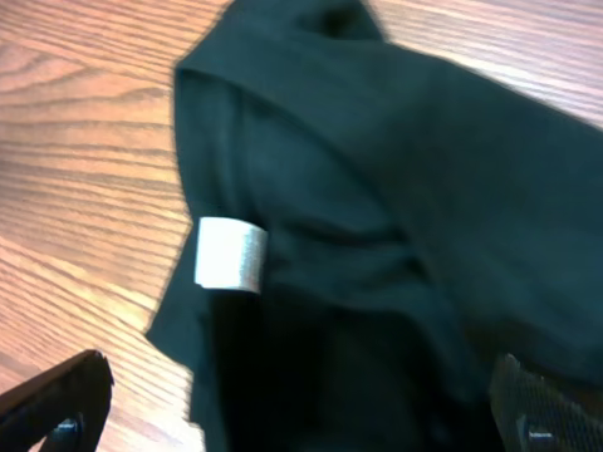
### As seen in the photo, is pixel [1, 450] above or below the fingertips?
Below.

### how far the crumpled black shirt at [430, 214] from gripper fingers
5.2 inches.

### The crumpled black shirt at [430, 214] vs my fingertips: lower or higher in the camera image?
Higher.

